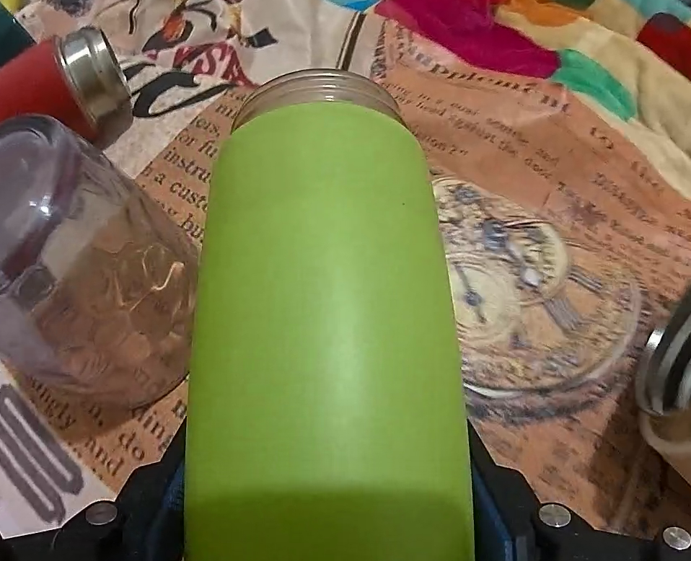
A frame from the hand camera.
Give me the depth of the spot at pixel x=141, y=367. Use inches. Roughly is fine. 5 inches
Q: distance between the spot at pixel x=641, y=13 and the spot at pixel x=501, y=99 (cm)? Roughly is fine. 32 centimetres
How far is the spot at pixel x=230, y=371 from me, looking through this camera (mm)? 81 millimetres
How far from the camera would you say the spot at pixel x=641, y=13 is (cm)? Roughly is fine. 38 centimetres
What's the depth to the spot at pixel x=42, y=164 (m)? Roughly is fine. 0.09 metres
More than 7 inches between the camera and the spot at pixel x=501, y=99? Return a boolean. true
